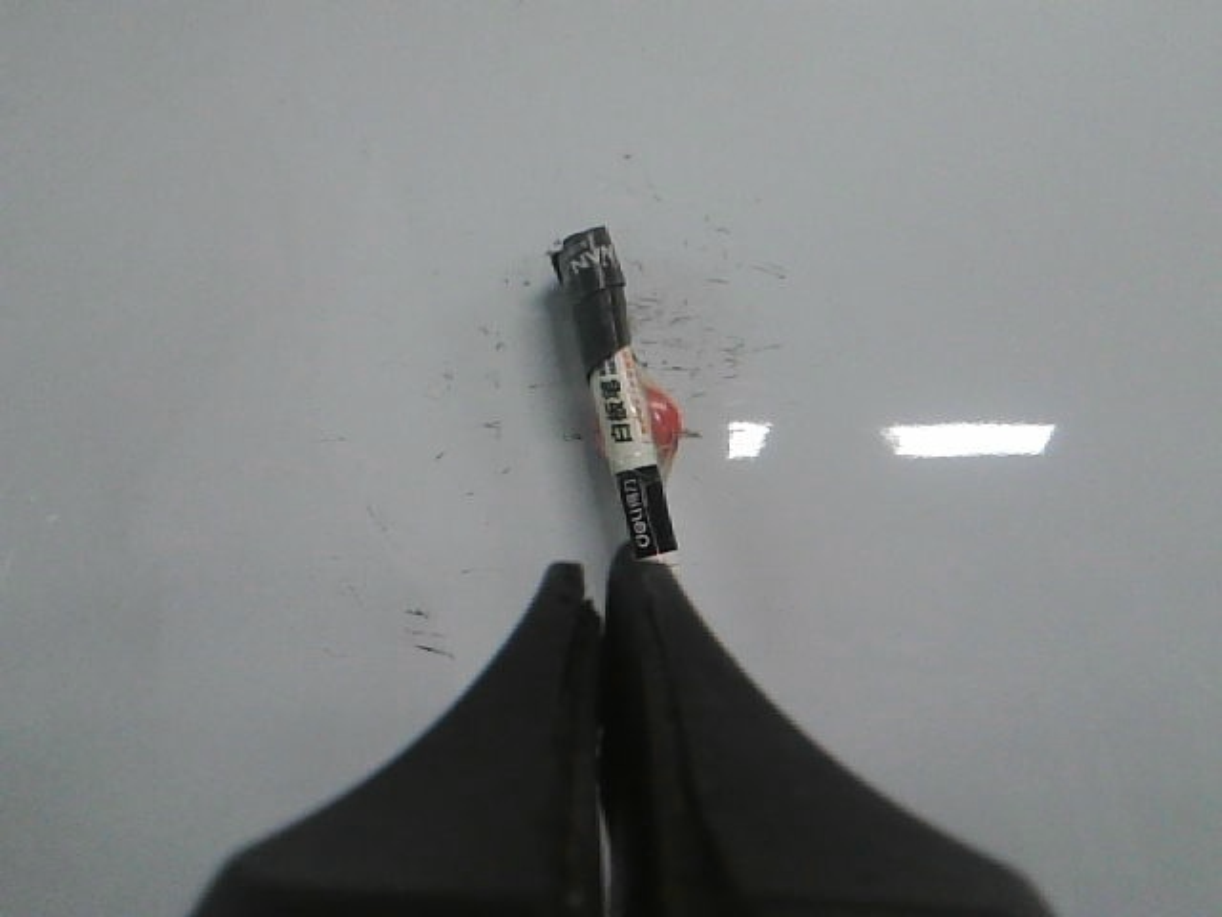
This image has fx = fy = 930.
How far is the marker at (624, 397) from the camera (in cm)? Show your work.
Real size ≈ 1.7 cm
Endpoints: (594, 406), (646, 392)
Size in pixels = √((646 − 594)² + (406 − 392)²) = 54 px
Distance = focal length × real size ÷ size in pixels = 930 × 1.7 ÷ 54 = 29.3 cm
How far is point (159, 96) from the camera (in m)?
0.34
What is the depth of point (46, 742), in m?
0.32
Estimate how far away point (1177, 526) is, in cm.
31.0
